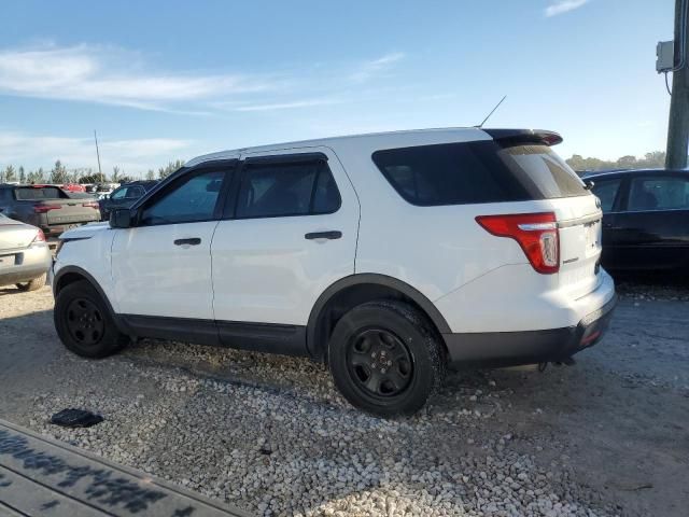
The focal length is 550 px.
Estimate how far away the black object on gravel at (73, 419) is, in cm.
370.7
